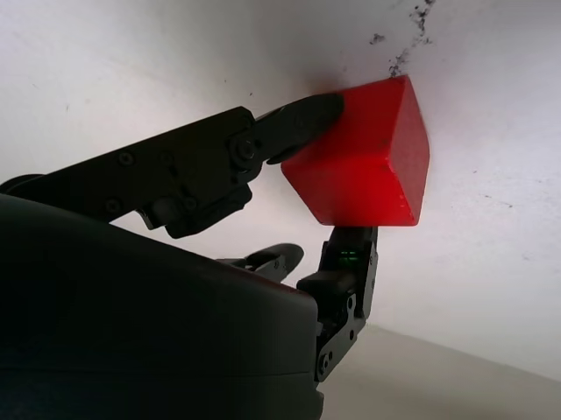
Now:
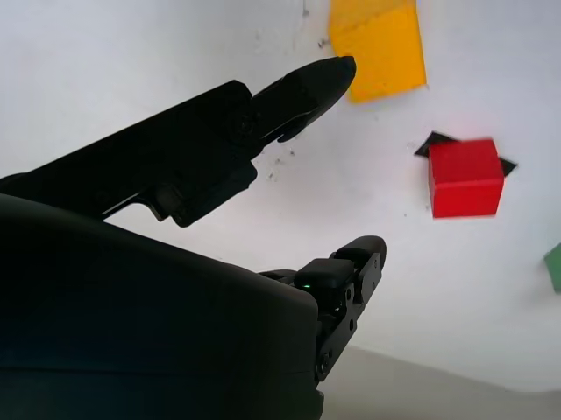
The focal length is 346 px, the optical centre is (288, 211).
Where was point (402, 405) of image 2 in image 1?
[502, 399]
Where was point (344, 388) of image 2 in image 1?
[431, 374]
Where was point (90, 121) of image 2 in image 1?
[73, 95]
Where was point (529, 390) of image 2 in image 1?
out of view
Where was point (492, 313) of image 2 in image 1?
out of view
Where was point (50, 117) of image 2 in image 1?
[26, 93]
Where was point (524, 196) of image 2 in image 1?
out of view
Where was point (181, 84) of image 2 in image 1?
[170, 22]
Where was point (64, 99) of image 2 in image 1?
[26, 65]
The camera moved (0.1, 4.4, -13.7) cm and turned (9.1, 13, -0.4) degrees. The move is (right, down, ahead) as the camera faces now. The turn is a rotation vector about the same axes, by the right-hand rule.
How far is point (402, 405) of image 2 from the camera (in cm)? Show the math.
Match in image 1: (502, 399)
Lens distortion: small
With the camera's turn undone = (502, 399) rotated by (-9.1, -13, 0.4) degrees = (419, 452)
Parallax in y = 452 - 405 = 47 px
Pixels from centre = 452 - 211 = 241 px
Depth = (focal length · move down - pixels from centre · move ahead) / parallax = (346 · 4.4 - 241 · (-13.7)) / 47 = (1522.4 - (-3301.7)) / 47 = 4824.1 / 47 = 102.6 cm
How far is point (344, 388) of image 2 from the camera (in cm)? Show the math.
Match in image 1: (431, 374)
Lens distortion: small
With the camera's turn undone = (431, 374) rotated by (-9.1, -13, 0.4) degrees = (353, 434)
Parallax in y = 434 - 388 = 46 px
Pixels from centre = 434 - 211 = 223 px
Depth = (focal length · move down - pixels from centre · move ahead) / parallax = (346 · 4.4 - 223 · (-13.7)) / 46 = (1522.4 - (-3055.1)) / 46 = 4577.5 / 46 = 99.5 cm
